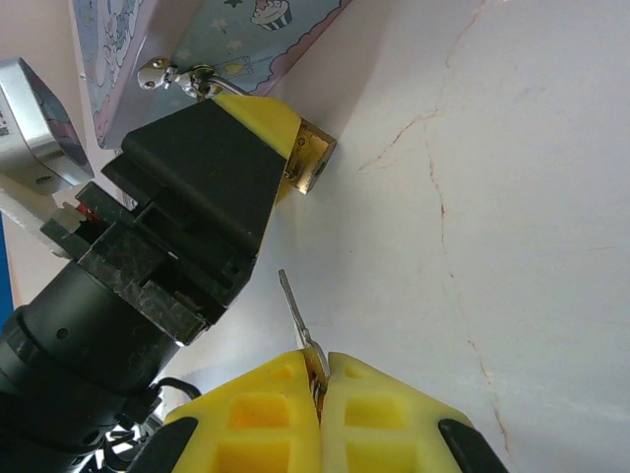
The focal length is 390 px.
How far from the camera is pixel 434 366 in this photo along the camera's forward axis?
0.147 meters

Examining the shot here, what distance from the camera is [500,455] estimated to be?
0.129m

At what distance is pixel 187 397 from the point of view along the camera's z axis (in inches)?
14.85

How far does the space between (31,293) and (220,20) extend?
2.210ft

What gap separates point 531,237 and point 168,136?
0.121 m

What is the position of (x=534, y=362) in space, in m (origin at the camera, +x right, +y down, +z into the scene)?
(0.069, 0.039, 0.118)

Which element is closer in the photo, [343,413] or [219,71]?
[343,413]

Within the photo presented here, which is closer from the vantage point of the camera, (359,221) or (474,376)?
(474,376)

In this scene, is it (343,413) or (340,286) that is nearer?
(343,413)

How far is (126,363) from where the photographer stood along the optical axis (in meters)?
0.137

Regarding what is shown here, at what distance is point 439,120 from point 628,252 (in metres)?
0.069

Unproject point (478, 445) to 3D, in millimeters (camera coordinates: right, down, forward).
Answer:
(25, 32, 57)

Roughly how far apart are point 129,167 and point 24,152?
0.047 m

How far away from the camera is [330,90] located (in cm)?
17.7

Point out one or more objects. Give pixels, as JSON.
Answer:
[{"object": "key", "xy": [295, 311]}]

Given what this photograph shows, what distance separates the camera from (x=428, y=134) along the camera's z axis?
139 millimetres

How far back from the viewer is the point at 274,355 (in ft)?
0.785

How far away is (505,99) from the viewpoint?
0.384 ft
